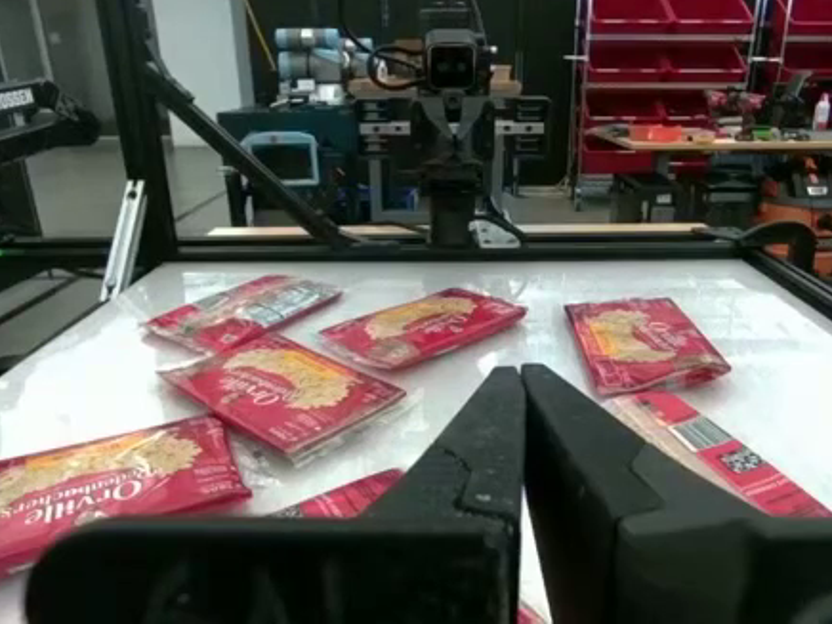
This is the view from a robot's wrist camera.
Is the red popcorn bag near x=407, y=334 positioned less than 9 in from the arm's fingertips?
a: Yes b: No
b

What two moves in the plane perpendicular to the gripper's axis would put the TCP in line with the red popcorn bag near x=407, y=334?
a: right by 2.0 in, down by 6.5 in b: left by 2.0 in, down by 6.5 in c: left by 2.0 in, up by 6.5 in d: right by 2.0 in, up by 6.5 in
b

